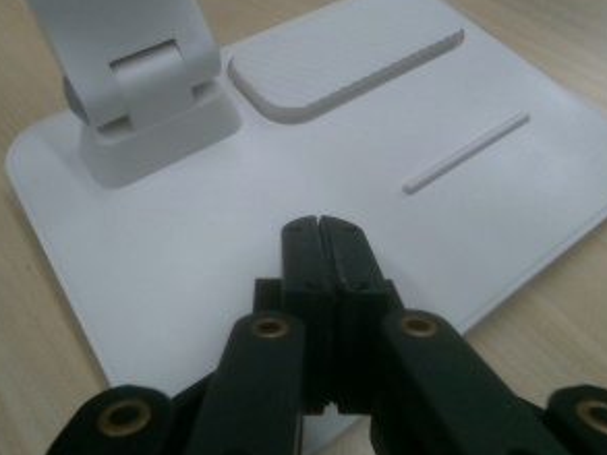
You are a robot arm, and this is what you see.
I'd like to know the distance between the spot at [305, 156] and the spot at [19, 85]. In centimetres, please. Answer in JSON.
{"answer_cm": 12.0}
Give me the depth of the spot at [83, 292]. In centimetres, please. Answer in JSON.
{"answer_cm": 10.9}
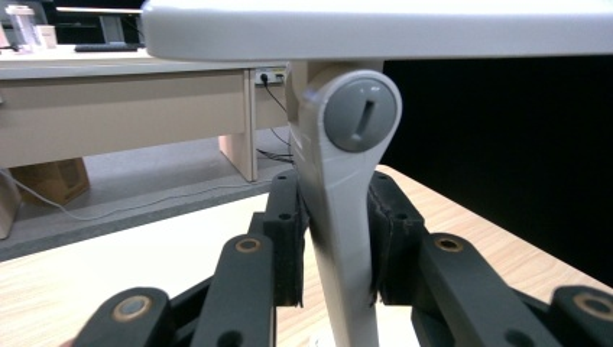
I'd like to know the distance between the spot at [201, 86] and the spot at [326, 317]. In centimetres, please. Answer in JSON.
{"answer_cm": 142.4}
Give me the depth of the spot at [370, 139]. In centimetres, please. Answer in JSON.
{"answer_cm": 6.3}
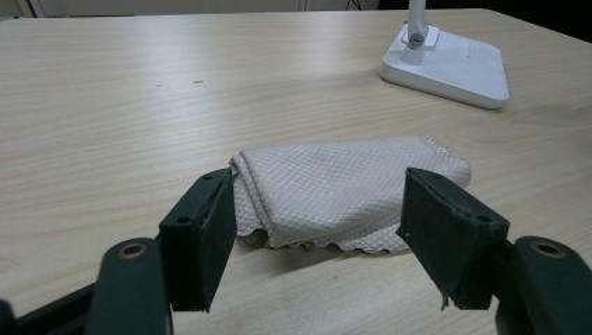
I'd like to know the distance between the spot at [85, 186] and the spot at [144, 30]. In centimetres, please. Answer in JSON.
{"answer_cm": 26.1}
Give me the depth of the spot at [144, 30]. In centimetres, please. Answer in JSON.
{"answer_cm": 35.6}
